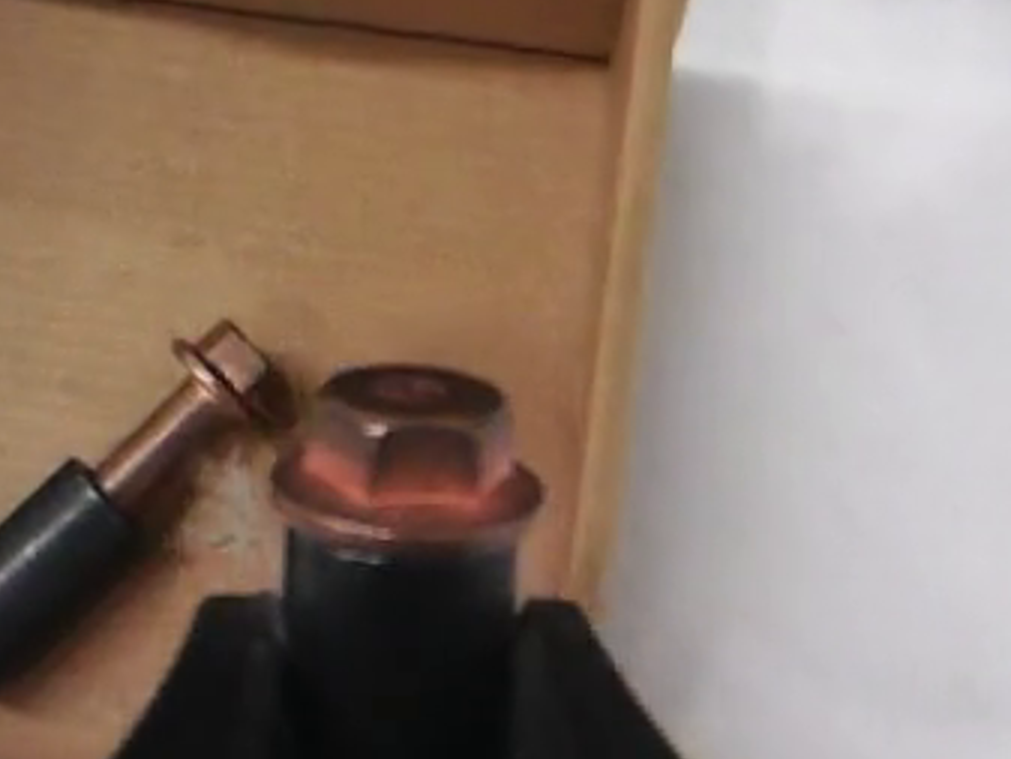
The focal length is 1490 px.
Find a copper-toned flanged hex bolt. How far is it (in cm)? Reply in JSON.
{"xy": [28, 580], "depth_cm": 21.3}
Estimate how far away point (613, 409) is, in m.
0.18
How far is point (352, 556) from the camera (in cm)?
10.4
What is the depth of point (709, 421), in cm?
22.7
